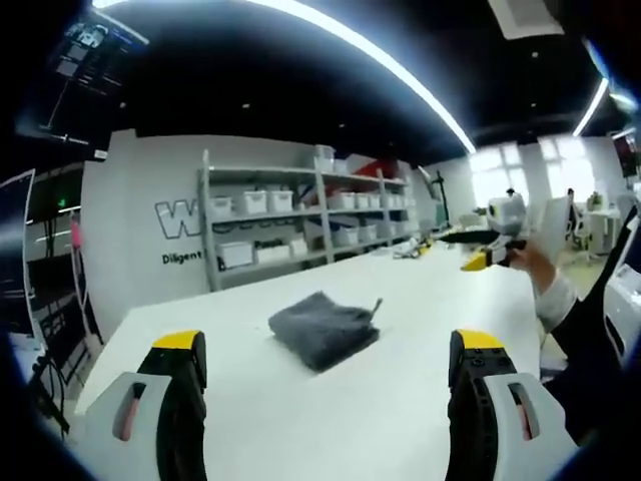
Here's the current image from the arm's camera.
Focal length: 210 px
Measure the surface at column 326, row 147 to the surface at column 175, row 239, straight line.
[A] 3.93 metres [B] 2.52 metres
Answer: [B]
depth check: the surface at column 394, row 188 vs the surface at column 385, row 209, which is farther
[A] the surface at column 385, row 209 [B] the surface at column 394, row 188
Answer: [B]
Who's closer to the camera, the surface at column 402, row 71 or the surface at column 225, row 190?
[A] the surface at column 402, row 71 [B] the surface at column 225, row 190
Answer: [A]
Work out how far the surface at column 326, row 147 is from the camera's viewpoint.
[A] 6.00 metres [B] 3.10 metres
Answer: [B]
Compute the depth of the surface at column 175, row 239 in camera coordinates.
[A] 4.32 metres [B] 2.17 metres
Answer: [B]
